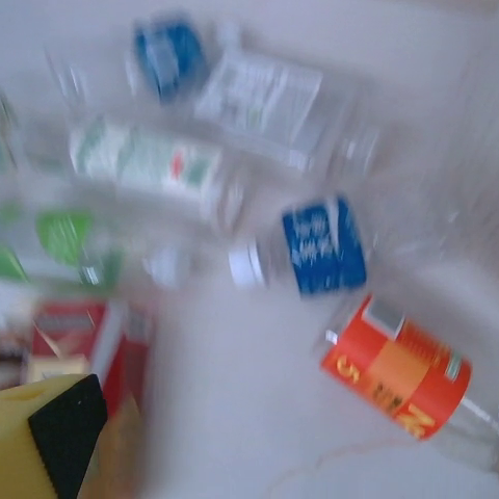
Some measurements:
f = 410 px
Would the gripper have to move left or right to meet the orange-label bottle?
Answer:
I'm going with right.
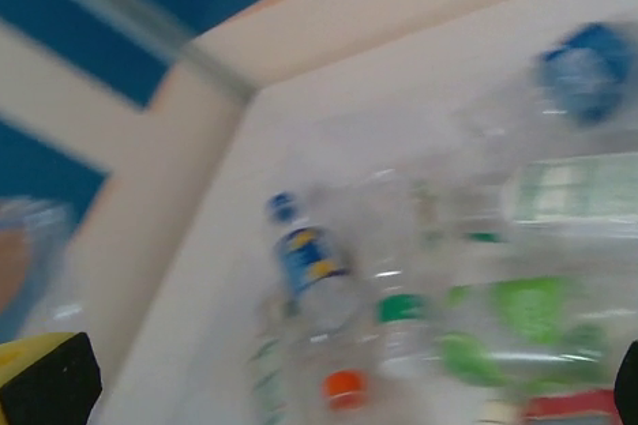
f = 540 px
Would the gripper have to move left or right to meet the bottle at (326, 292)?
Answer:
I'm going with left.
